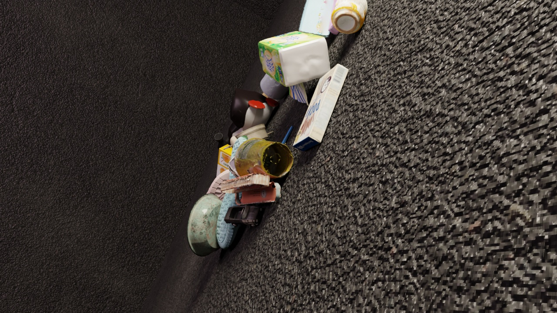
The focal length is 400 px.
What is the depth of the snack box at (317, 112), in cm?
71.5
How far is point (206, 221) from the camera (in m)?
0.978
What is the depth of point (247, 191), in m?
0.777
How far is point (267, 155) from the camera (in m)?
0.752
